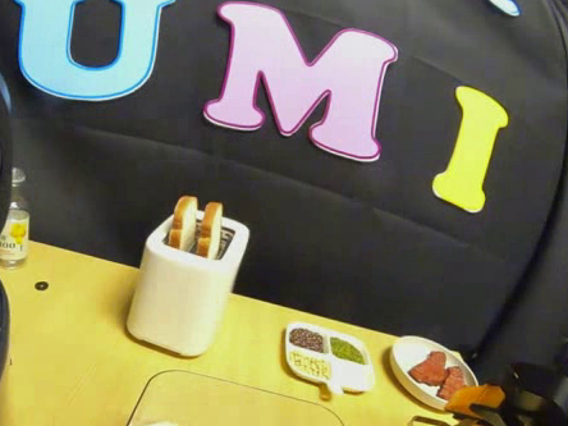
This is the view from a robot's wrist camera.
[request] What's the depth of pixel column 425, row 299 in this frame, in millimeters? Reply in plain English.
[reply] The camera is separated from pixel column 425, row 299 by 913 millimeters.
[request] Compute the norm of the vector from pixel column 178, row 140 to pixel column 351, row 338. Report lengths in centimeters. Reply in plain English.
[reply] The distance of pixel column 178, row 140 from pixel column 351, row 338 is about 52.6 centimeters.
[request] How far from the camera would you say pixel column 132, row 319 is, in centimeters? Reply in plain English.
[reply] The depth of pixel column 132, row 319 is 52.7 centimeters.
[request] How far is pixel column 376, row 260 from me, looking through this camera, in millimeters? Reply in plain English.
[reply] The distance from the camera to pixel column 376, row 260 is 875 millimeters.
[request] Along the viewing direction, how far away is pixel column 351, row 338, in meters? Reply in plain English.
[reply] Pixel column 351, row 338 is at a depth of 0.725 meters.
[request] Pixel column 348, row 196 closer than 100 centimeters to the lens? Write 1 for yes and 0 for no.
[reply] 1
